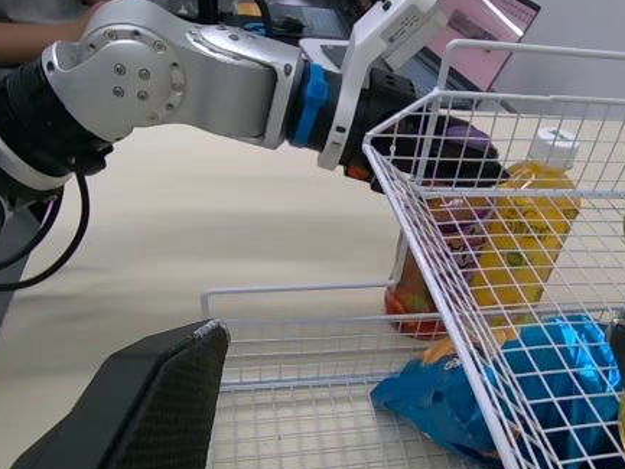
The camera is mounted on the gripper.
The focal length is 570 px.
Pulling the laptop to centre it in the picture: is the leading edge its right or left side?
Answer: left
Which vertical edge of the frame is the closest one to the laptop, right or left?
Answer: right
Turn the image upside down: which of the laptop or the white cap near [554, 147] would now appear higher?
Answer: the white cap
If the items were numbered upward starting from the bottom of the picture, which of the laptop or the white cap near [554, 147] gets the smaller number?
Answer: the white cap
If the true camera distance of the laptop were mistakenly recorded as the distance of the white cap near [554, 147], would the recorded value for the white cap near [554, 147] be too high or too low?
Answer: too high
